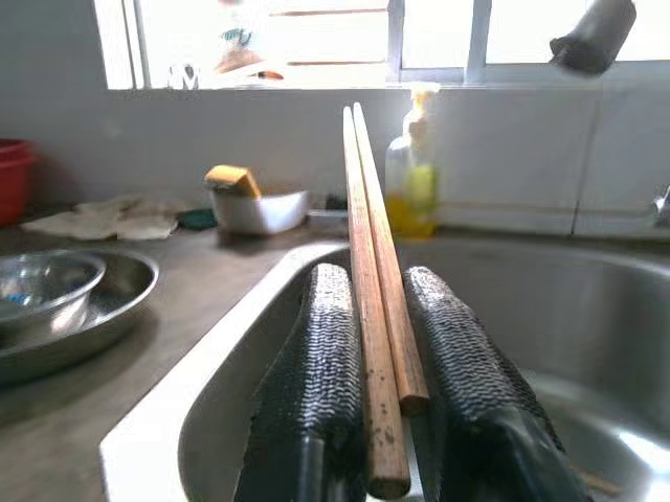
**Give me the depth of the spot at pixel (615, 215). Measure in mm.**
557 millimetres

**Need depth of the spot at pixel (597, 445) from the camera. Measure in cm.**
48.5 centimetres

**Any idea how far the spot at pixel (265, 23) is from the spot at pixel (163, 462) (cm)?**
85.2 centimetres

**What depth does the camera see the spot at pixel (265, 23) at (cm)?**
84.9 centimetres

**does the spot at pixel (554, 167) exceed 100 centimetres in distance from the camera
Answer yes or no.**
No

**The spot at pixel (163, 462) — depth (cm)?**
20.5 centimetres

